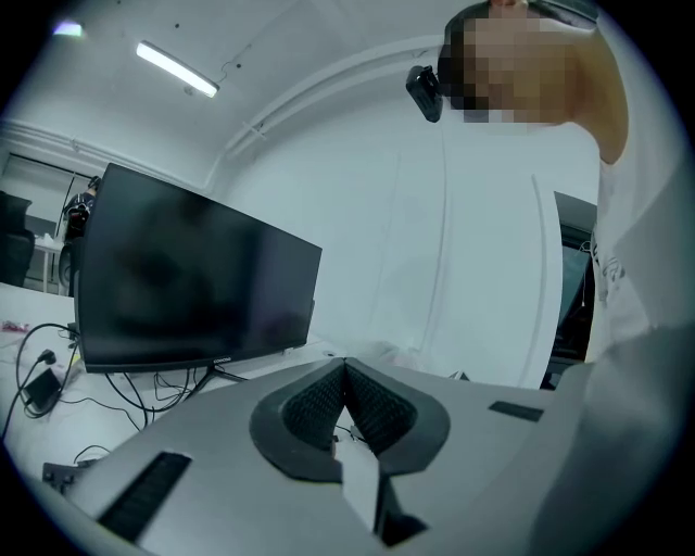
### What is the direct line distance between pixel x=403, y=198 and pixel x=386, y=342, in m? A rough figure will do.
0.77

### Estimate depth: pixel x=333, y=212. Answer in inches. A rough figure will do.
44

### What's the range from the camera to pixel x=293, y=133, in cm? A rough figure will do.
170

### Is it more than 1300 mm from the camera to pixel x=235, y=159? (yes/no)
yes

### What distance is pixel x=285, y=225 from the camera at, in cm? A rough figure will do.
138

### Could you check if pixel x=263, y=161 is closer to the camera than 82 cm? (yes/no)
no

